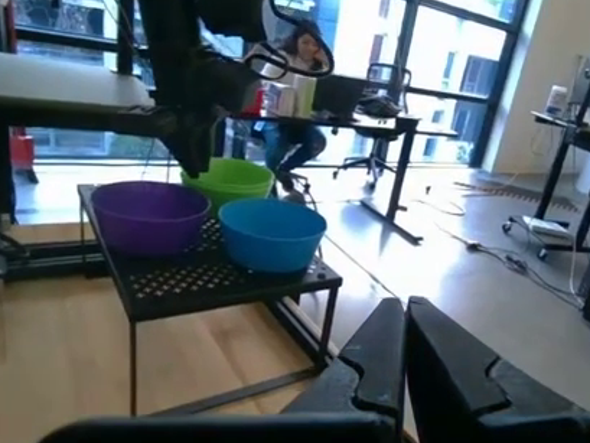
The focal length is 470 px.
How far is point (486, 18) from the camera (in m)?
4.502
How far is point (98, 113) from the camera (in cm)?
101.8
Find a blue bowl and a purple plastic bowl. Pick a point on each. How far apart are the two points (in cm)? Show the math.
Blue bowl: pixel (283, 248), depth ≈ 47.7 cm
Purple plastic bowl: pixel (163, 207), depth ≈ 54.2 cm
Difference in the image plane ≈ 15.7 cm
Depth difference = 54.2 − 47.7 = 6.5 cm
Distance = √(difference in the image plane² + depth difference²) = √(15.7² + 6.5²) = 17.0 cm
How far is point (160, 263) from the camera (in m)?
0.467
